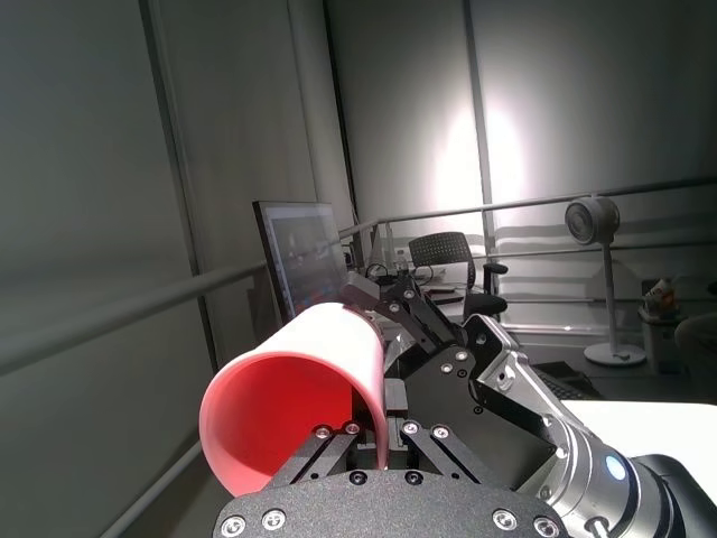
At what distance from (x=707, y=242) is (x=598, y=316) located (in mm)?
772

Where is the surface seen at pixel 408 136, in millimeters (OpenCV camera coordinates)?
(386, -954, 3169)

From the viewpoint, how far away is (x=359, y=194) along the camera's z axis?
3.403m

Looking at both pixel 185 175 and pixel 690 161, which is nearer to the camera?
pixel 185 175

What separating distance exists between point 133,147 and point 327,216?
2.330 feet

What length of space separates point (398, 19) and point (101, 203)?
2.683 meters

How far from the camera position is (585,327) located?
10.078 ft

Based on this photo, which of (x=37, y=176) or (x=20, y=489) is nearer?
(x=20, y=489)

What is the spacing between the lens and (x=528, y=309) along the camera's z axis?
3.184 metres

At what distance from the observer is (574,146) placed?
2.821 meters

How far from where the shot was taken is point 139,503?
0.808m

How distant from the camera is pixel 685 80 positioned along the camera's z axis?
2546 mm

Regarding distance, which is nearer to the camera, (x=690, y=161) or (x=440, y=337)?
(x=440, y=337)

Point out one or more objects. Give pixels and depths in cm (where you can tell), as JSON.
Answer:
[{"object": "pedestal fan", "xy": [592, 221], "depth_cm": 246.2}, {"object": "black mesh office chair", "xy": [445, 252]}, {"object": "horizontal rail", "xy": [534, 202], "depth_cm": 296.8}, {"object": "monitor", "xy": [300, 254], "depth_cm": 125.4}]

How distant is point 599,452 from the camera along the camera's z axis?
0.252m

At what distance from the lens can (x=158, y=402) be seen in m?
1.161

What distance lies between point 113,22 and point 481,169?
2435 millimetres

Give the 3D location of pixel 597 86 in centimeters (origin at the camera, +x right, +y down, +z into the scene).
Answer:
(150.6, -112.5, 269.9)
